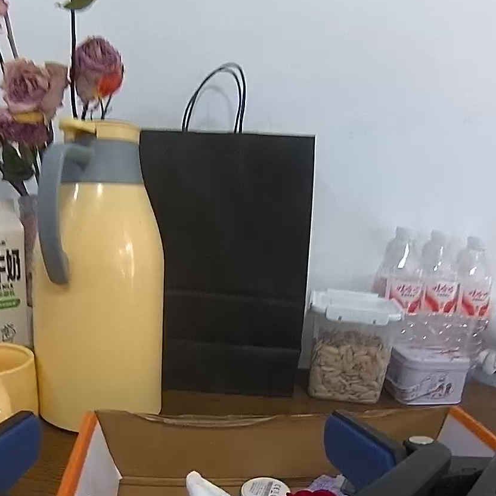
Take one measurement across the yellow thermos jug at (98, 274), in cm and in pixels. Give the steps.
Actual span ~ 13.0 cm
Endpoints: (33, 274), (163, 274)
Apparent span = 163 - 33 = 130 px
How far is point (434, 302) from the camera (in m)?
0.576
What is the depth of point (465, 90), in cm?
54.6
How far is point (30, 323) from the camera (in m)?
0.543
